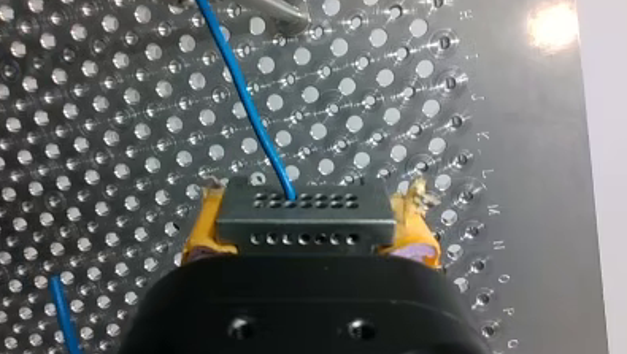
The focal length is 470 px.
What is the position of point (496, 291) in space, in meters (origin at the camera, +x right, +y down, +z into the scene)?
(0.101, 0.064, 0.267)

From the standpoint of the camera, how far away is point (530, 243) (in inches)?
10.19

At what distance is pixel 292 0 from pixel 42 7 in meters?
0.144

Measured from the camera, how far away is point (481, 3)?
0.767 ft

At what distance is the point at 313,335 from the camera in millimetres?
72

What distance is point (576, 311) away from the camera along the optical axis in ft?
0.866

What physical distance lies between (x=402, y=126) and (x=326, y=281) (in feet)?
0.595

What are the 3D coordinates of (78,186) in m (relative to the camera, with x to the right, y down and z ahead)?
(-0.144, 0.006, 0.289)

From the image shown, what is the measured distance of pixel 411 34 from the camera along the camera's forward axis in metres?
0.241

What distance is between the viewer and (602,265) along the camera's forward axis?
0.845 ft

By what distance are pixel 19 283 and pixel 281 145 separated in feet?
0.673

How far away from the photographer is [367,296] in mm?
80

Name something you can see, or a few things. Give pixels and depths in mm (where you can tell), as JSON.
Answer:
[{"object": "blue cable", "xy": [246, 102]}, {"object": "black connector", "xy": [302, 213], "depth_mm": 119}]

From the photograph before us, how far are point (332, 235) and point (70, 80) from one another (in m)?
0.223

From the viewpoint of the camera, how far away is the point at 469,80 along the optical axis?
243 millimetres

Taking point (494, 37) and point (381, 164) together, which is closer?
point (494, 37)

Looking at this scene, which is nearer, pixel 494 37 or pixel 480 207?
pixel 494 37

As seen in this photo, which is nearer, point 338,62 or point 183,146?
point 338,62
